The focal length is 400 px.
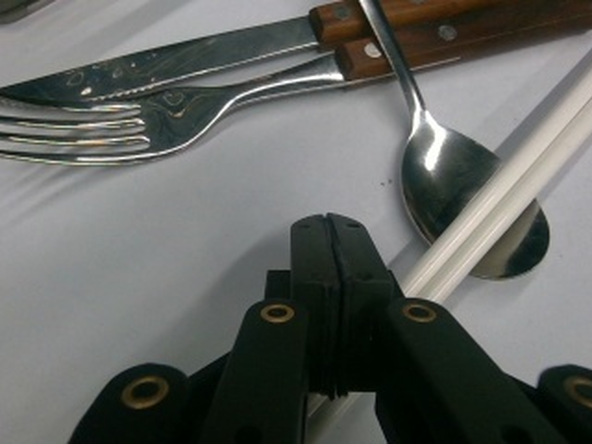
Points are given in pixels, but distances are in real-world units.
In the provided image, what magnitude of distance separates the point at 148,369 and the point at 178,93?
92mm

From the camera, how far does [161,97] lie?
123 mm

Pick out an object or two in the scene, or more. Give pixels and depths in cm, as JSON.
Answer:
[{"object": "metal spoon", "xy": [452, 185], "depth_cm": 11.6}, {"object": "fork", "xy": [126, 126], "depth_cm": 11.9}, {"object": "knife", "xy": [174, 63], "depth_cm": 12.7}]

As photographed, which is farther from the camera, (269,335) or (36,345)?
(36,345)

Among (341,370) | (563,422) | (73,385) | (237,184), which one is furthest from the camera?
(237,184)

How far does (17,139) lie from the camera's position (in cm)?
11.8

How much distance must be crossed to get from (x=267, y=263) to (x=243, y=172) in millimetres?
29

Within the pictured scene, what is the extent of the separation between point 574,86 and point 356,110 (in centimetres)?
7.3

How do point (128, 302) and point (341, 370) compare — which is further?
point (128, 302)

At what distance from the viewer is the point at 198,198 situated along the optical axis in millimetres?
115

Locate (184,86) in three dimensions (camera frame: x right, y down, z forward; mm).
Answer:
(-36, -44, 128)

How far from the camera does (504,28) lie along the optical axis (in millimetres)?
134

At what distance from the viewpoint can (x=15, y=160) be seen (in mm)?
116

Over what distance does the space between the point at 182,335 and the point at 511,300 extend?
0.088m

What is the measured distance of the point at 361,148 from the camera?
0.123 metres

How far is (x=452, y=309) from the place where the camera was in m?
0.100

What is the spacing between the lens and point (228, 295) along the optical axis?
0.106 meters

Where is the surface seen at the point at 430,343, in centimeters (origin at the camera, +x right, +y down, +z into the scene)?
(2.0, 1.8, 6.1)
